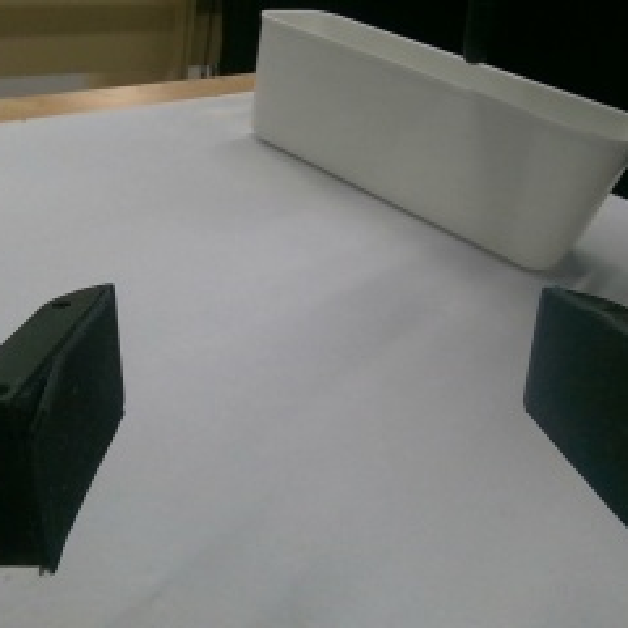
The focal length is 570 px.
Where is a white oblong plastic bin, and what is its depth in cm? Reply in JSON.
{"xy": [485, 150], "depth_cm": 35.6}
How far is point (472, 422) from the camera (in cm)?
25.1
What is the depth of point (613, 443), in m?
0.08
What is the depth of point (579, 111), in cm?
39.2
